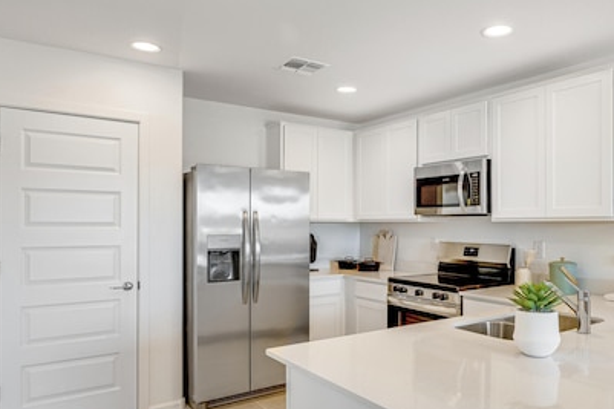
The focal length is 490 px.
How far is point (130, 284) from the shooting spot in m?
3.47

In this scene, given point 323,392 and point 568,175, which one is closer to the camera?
point 323,392

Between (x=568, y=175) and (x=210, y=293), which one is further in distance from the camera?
(x=210, y=293)

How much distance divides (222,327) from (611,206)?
108 inches

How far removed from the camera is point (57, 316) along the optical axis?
3.28m

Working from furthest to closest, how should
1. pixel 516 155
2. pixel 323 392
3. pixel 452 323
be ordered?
pixel 516 155 > pixel 452 323 > pixel 323 392

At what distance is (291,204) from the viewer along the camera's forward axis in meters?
4.03

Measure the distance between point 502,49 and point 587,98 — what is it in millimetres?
593

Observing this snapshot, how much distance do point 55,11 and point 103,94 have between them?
72cm

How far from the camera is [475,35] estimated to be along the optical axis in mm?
2786

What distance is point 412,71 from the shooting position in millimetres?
3467

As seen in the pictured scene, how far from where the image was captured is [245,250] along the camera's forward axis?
3.79m

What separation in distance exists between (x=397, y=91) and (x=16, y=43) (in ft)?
8.32

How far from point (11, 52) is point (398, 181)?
286 centimetres

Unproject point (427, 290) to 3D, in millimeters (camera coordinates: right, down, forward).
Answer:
(919, 651, 3614)

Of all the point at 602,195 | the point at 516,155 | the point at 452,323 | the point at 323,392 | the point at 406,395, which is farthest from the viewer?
the point at 516,155

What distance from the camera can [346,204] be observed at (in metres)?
4.86

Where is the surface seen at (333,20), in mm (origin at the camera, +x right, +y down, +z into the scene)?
(151, -970, 2714)

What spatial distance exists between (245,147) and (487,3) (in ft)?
9.02

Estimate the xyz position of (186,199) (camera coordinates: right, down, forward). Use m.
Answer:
(-0.88, -0.02, 3.81)

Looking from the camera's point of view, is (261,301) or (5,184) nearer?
(5,184)

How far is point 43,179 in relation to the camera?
10.7ft

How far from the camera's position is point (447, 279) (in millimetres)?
3729
